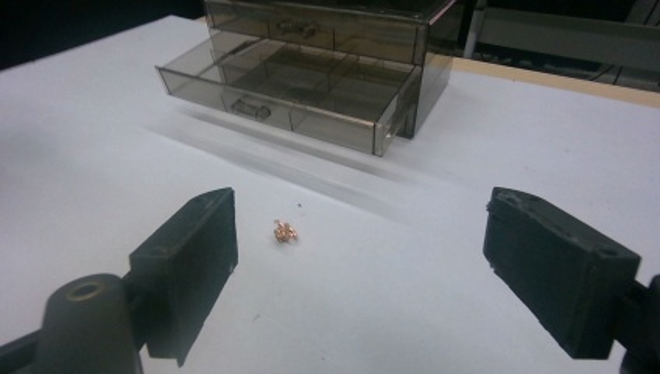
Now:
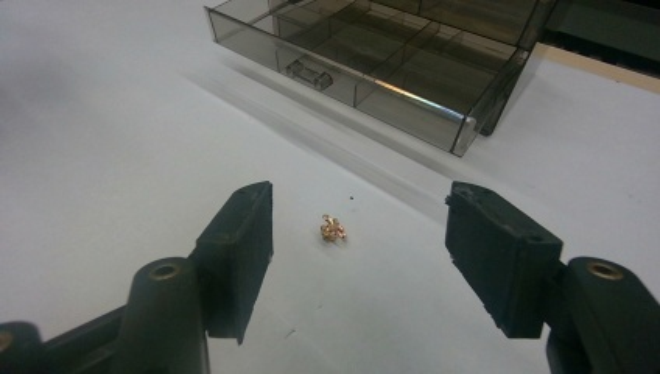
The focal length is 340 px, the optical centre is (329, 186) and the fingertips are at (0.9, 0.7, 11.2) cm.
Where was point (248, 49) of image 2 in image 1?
[198, 96]
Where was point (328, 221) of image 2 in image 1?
[279, 225]
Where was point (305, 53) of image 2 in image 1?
[245, 93]
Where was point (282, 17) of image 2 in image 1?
[226, 67]
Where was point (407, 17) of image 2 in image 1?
[332, 52]
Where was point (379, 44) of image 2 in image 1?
[308, 77]
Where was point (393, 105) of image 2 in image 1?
[321, 124]
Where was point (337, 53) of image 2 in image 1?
[276, 89]
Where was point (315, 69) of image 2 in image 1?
[254, 104]
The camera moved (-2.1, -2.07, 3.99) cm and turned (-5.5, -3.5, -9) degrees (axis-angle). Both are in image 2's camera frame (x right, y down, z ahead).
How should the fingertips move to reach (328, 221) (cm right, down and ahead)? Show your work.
Same point in image 1: (279, 225)
Lens distortion: small
With the camera's turn undone = (279, 225) rotated by (5.5, 3.5, 9) degrees = (297, 186)
Shift in y = 186 - 221 = -35 px
Pixels from centre = 186 - 186 = 0 px
Depth = (focal length * move down - pixels from centre * move ahead) / shift = (340 * (-2.07) - 0 * 3.99) / (-35) = (-703.8 - 0) / (-35) = -703.8 / (-35) = 20.1 cm
Right of the camera = (x - centre x) * depth / focal length = (328 - 329) * 20.1 / 340 = -0.1 cm
Down from the camera = (y - centre y) * depth / focal length = (221 - 186) * 20.1 / 340 = 2.1 cm
From the fingertips = (right, down, depth) - fingertips = (-0.1, 2.1, 20.1) - (0.9, 0.7, 11.2) = (-1.0, 1.4, 8.9) cm
Between the fingers? no
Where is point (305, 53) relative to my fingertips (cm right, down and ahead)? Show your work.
Same point in image 1: (245, 93)
Lens distortion: small
With the camera's turn undone = (245, 93) rotated by (5.5, 3.5, 9) degrees = (283, 48)
Shift in x = 283 - 305 = -22 px
Pixels from centre = 283 - 329 = -46 px
Depth = (focal length * move right - pixels from centre * move ahead) / shift = (340 * (-2.1) - (-46) * 3.99) / (-22) = (-714 - (-183.54)) / (-22) = -530.46 / (-22) = 24.1 cm
Right of the camera = (x - centre x) * depth / focal length = (305 - 329) * 24.1 / 340 = -1.7 cm
Down from the camera = (y - centre y) * depth / focal length = (53 - 186) * 24.1 / 340 = -9.4 cm
From the fingertips = (right, down, depth) - fingertips = (-1.7, -9.4, 24.1) - (0.9, 0.7, 11.2) = (-2.6, -10.1, 12.9) cm
Between the fingers? no
